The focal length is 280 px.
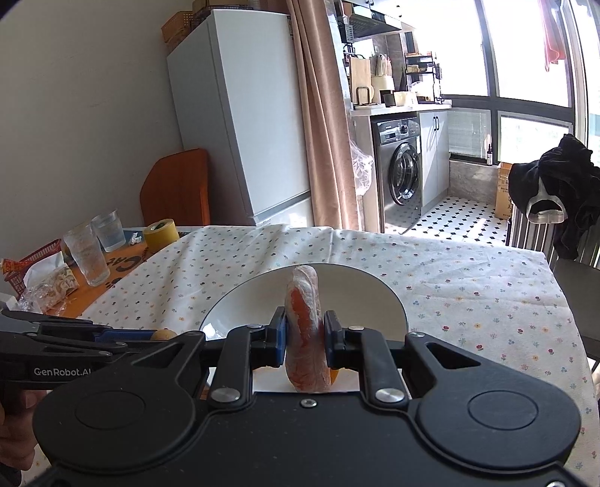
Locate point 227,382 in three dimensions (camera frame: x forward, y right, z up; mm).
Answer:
(61, -20, -33)

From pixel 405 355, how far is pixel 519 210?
1.152 m

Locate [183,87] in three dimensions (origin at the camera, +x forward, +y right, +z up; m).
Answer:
(1.051, -0.576, 0.745)

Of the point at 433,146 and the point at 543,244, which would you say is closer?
the point at 543,244

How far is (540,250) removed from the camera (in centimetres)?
86.3

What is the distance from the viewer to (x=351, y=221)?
4.614ft

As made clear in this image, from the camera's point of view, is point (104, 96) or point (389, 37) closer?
point (104, 96)

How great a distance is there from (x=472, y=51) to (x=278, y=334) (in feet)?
9.451

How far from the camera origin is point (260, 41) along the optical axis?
0.883 metres

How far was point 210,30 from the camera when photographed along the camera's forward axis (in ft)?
2.516

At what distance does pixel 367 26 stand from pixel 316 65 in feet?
3.408

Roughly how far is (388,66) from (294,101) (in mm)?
1677

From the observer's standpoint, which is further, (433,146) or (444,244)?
(433,146)

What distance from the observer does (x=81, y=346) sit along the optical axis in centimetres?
11.2

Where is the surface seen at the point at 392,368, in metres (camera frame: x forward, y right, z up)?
(0.068, 0.023, -0.032)

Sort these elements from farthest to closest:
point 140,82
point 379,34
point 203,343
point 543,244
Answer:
point 379,34 > point 140,82 > point 543,244 > point 203,343

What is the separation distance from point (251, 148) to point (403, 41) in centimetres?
229.1

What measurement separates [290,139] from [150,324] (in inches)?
38.74

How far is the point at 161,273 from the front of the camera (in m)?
0.463

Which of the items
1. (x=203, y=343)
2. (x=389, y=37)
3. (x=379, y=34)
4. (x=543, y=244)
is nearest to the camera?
(x=203, y=343)

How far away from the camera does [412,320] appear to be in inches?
11.39

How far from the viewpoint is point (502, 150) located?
2021mm

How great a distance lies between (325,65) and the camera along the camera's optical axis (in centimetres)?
106.3
